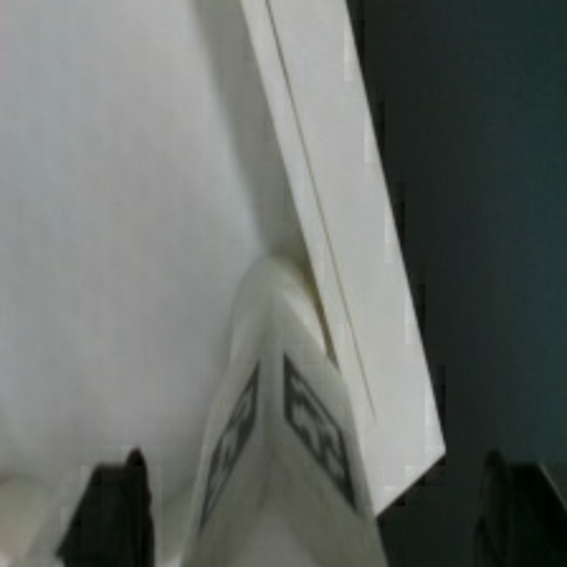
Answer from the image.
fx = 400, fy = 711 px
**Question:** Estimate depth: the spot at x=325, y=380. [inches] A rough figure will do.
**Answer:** 4 inches

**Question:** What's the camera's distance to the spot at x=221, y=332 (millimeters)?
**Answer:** 159 millimeters

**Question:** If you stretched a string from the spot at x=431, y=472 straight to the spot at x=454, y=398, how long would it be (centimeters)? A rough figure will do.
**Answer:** 2 centimeters

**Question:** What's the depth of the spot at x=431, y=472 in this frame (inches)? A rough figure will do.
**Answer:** 7 inches

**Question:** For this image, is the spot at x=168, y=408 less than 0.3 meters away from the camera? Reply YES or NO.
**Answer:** YES

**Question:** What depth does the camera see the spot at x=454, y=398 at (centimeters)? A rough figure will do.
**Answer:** 17 centimeters

